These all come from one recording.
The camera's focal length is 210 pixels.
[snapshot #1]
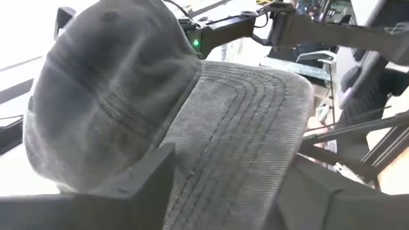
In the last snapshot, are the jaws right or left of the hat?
right
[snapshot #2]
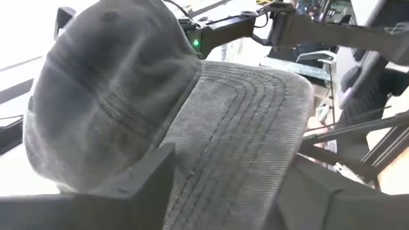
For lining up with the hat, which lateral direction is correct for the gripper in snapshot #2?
left
